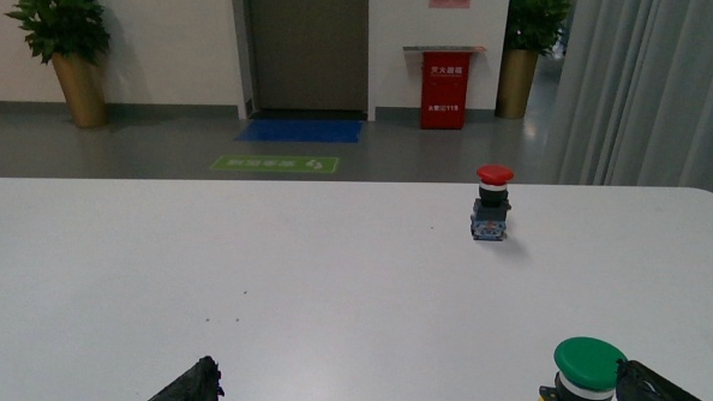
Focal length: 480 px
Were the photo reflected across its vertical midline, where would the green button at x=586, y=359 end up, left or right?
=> Left.
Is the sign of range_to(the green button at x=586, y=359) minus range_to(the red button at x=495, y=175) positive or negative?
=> Negative.
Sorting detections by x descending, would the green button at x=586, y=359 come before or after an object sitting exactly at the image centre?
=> Before.
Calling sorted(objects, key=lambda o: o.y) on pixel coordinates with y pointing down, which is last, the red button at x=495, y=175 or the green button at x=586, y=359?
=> The green button.
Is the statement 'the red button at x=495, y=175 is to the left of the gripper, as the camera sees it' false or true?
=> False.
